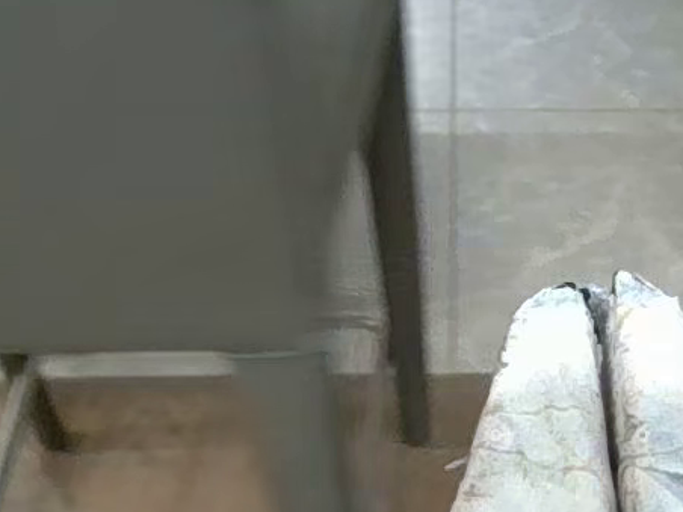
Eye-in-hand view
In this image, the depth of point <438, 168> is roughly 58.5 in.
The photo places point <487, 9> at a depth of 74.6 in.
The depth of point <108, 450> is 43.0 in.
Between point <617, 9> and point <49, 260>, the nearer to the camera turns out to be point <49, 260>.
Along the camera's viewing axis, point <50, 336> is 16.0 in out.
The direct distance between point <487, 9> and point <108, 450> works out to 46.3 in.
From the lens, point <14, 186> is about 14.1 in away.
